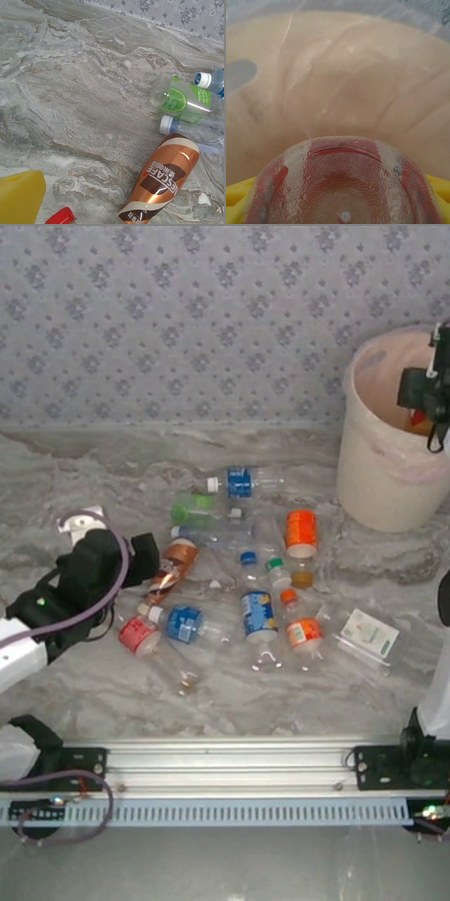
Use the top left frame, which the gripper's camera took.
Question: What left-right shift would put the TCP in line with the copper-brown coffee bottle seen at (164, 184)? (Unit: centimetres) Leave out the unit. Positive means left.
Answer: -3.8

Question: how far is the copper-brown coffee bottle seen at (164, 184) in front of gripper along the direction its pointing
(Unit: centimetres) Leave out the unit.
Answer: 9.7

